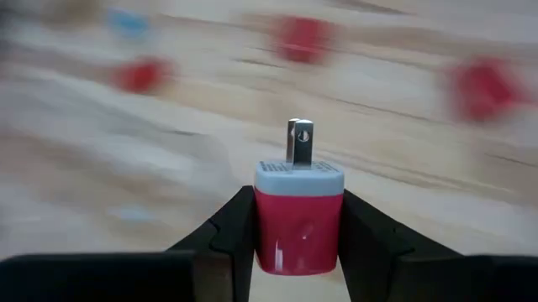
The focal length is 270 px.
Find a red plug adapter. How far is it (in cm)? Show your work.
Location: (299, 183)
Edges: (299, 120), (299, 274)
Apparent size = 274 − 120 = 154 px
Actual size ≈ 5.0 cm
Distance from the camera = focal length × actual size / apparent size = 270 × 5.0 / 154 = 8.8 cm
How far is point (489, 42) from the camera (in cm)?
29.0
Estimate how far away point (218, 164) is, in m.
0.323
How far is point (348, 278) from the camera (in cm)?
8.7
